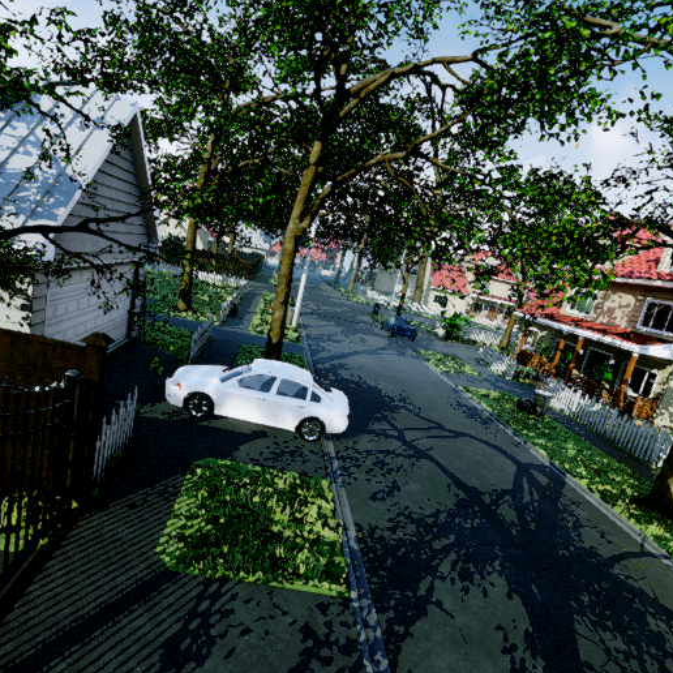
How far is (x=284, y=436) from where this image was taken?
399 inches

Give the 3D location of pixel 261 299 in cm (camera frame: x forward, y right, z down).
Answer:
(3280, -596, -290)

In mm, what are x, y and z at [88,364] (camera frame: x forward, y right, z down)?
(5594, -3404, 389)

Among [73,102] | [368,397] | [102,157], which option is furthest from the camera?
[368,397]

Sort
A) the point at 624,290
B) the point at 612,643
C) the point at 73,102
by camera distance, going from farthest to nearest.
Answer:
the point at 624,290
the point at 73,102
the point at 612,643

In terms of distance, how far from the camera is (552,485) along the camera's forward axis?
11.0 meters

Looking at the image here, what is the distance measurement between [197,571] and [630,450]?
15735mm

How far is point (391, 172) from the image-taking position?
37.0 ft

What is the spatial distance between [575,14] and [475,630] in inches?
566

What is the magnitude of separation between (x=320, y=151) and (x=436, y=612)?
490 inches

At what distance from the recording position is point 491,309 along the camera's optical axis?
58.5m

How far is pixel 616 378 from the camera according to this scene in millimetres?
20517

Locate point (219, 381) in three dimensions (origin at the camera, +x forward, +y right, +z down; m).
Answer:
(9.83, -2.79, 1.08)

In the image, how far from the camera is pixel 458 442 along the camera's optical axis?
12.5 meters

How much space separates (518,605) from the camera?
6406 millimetres

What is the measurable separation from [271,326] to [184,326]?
5.54 m

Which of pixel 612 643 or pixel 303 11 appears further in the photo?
pixel 303 11

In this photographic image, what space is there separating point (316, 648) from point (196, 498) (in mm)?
3103

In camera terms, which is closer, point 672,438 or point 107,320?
point 107,320

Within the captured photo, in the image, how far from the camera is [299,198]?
13607 millimetres

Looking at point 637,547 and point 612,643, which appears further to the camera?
point 637,547

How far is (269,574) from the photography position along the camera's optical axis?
5686 millimetres

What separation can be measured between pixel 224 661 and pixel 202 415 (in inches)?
233
